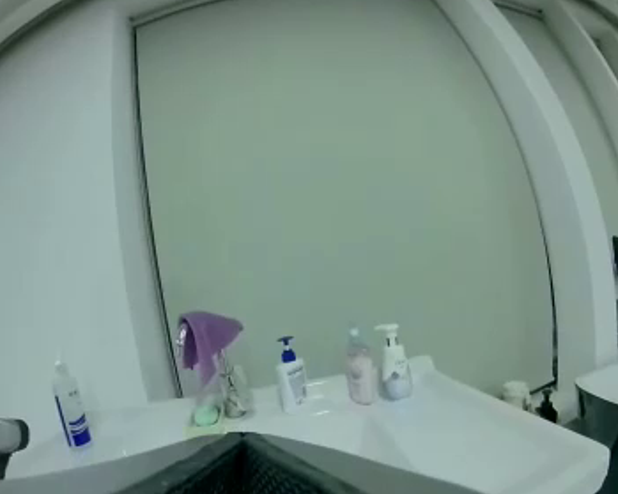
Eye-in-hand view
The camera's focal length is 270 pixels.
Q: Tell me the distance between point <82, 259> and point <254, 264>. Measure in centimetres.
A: 54.1
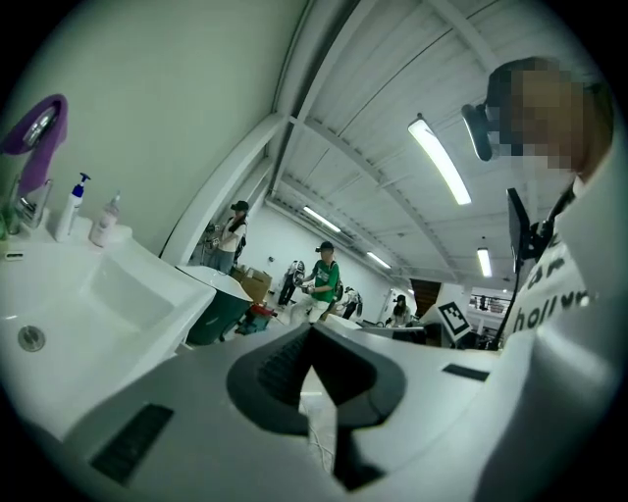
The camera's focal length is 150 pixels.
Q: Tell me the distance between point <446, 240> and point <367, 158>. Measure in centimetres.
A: 242.8
